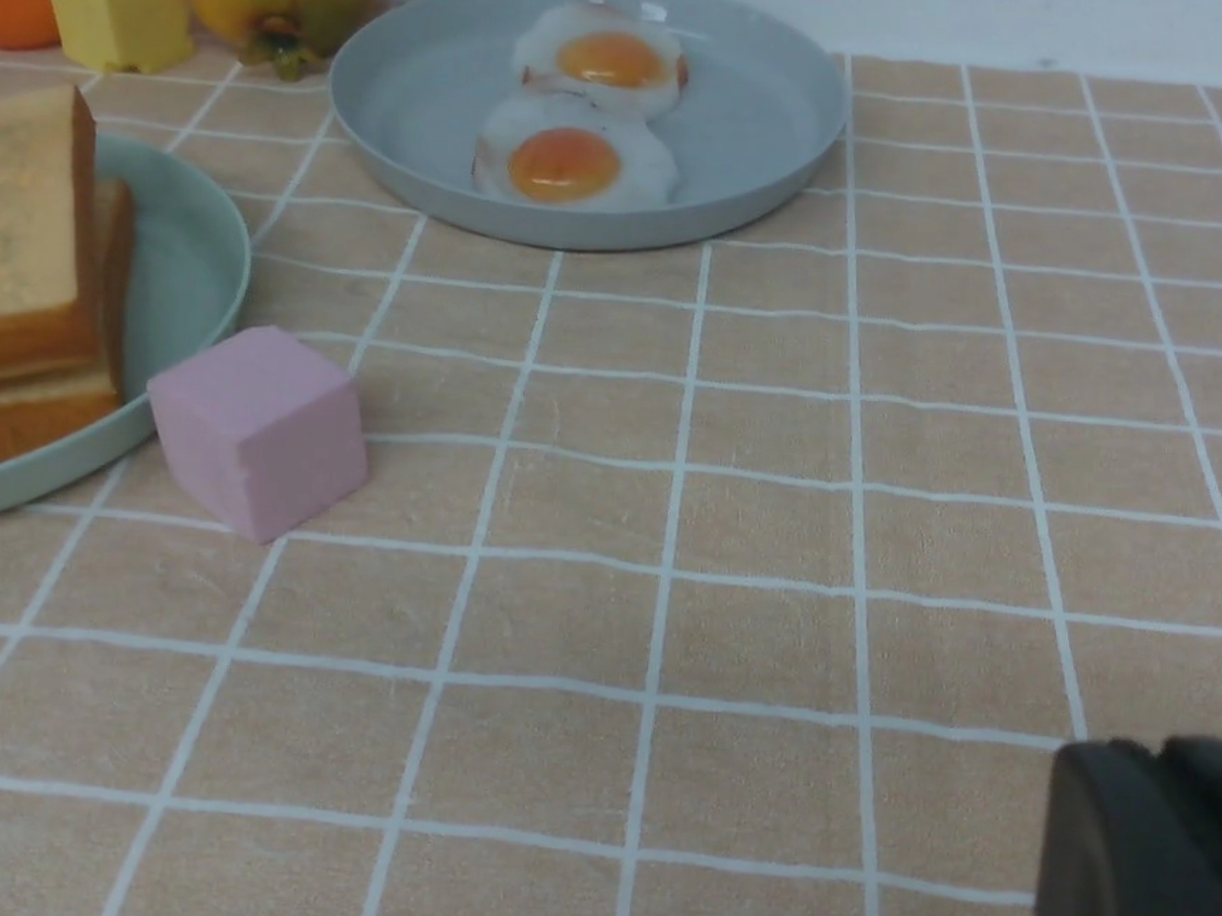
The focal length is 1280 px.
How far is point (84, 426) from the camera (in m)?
0.326
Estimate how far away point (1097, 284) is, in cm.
41.7
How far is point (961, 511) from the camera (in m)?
0.337
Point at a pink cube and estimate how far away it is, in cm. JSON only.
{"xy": [257, 407], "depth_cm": 30.1}
